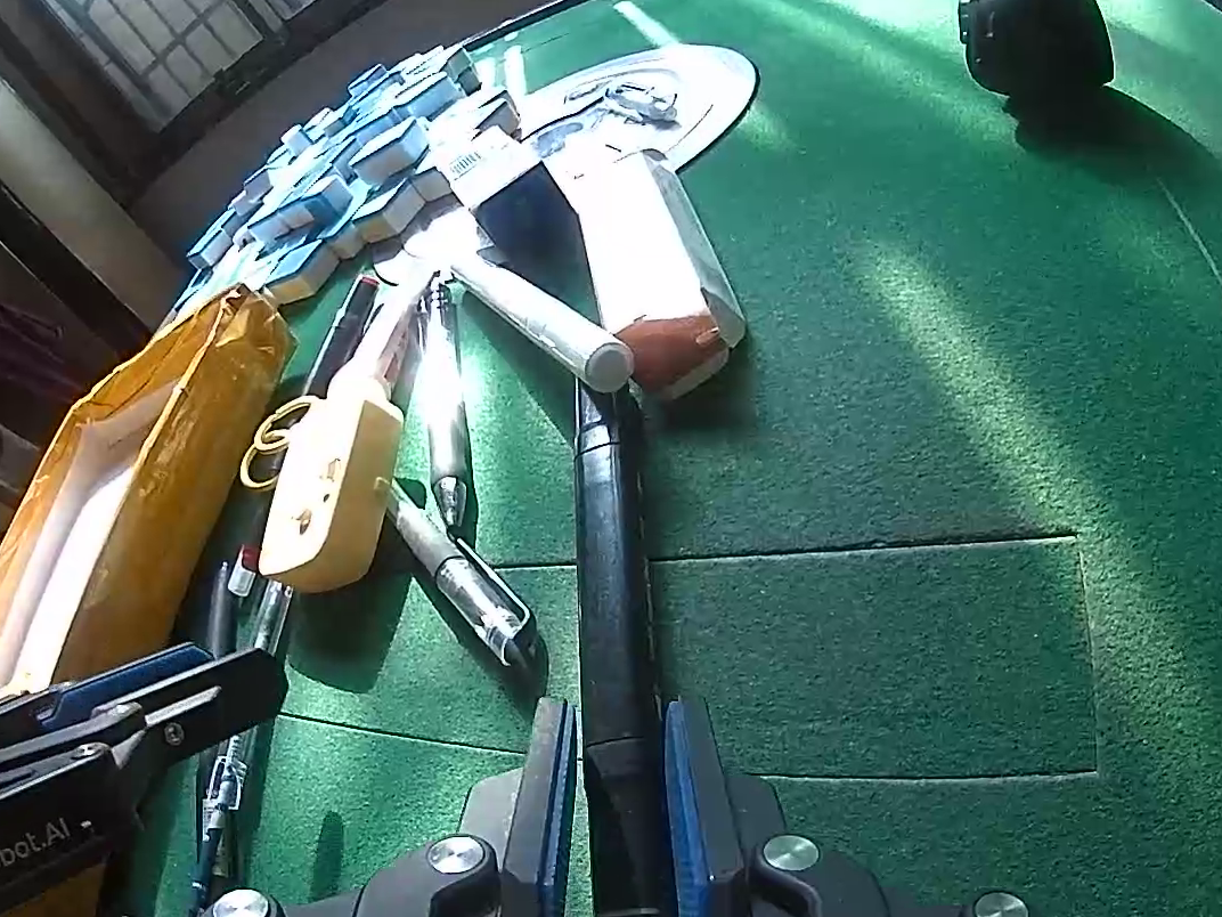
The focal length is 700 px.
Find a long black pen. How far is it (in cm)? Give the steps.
Location: (620, 706)
Edges: (580, 662), (654, 657)
Span in pixels = sqrt((654 - 580)**2 + (662 - 657)**2) = 74 px
Physical span ~ 1.4 cm
Depth = focal length * physical span / span in pixels = 700 * 1.4 / 74 = 13.2 cm
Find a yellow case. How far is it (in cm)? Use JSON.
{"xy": [335, 475], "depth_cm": 20.1}
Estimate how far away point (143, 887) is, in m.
0.184
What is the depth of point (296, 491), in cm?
20.8
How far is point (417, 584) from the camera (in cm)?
19.6
